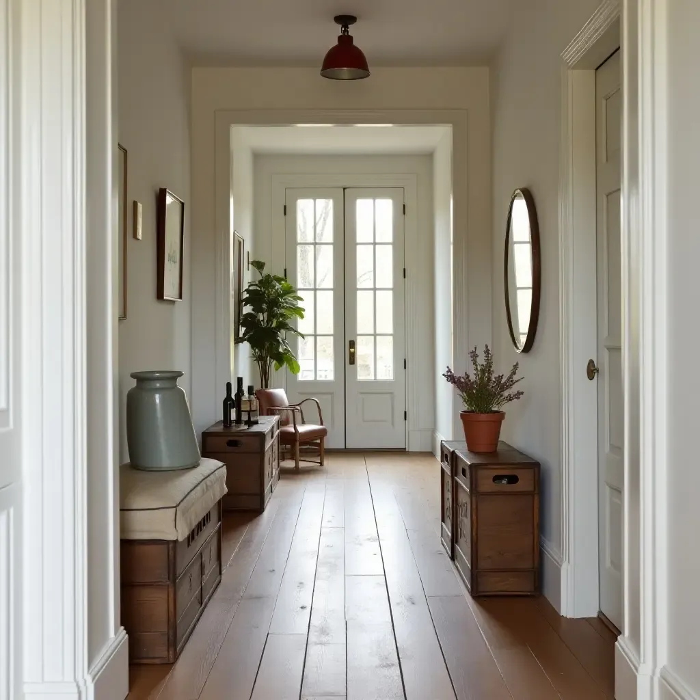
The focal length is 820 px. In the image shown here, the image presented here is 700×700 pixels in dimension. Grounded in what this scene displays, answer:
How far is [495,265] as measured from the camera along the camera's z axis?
496 centimetres

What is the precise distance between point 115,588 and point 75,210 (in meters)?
1.13

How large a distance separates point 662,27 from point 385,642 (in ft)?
7.29

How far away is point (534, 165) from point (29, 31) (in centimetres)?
241

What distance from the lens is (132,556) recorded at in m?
2.77

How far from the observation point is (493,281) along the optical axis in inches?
196

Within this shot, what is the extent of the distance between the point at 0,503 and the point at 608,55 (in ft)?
8.53

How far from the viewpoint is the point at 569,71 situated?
3266mm

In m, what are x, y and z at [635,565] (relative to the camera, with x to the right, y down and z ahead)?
(0.83, 0.63, 2.38)

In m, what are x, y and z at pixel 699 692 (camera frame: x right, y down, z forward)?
(0.86, 0.84, 2.00)

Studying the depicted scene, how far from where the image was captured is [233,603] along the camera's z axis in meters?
3.46

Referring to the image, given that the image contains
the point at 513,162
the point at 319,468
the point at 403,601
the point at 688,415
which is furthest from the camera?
the point at 319,468

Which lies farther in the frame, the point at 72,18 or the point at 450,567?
the point at 450,567

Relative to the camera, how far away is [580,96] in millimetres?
3262

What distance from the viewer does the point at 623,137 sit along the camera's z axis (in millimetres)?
2439

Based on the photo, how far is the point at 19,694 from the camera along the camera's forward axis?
2.15 m

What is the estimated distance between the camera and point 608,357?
3.18 meters

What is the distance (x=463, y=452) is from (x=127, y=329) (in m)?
1.67

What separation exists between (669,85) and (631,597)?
1466 mm

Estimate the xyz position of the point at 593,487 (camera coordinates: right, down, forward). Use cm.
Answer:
(98, 55, 329)

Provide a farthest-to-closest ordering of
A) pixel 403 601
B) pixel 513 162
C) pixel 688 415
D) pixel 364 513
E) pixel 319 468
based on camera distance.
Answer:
1. pixel 319 468
2. pixel 364 513
3. pixel 513 162
4. pixel 403 601
5. pixel 688 415

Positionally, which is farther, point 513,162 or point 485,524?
point 513,162

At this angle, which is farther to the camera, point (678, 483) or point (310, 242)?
point (310, 242)
